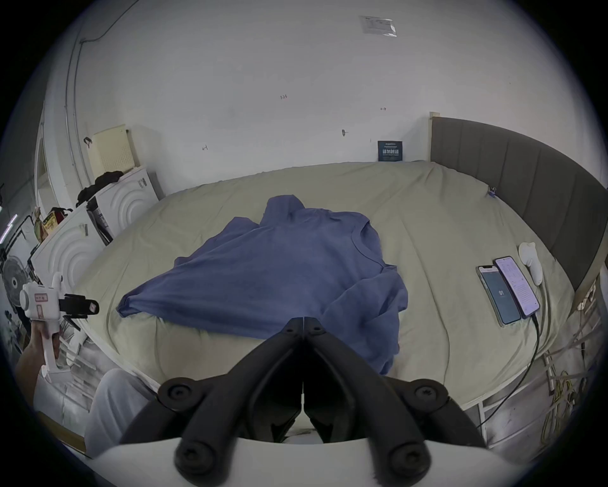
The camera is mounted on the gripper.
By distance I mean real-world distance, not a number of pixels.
**Tell me the distance between the spot at pixel <362, 218> and the spot at pixel <338, 233>.**
~8.4 cm

**How far is it from the spot at pixel <259, 324> over to the spot at pixel <412, 152>?**
~132.2 cm

**How far off is the spot at pixel <244, 244> from whoever took this picture?**
~39.7 cm

**How far does the spot at pixel <412, 152> lie from the point of view of this shot?**
~98.4 cm

**Distance between the spot at pixel <196, 127> and the spot at pixel <298, 172> please**
~88.3 cm

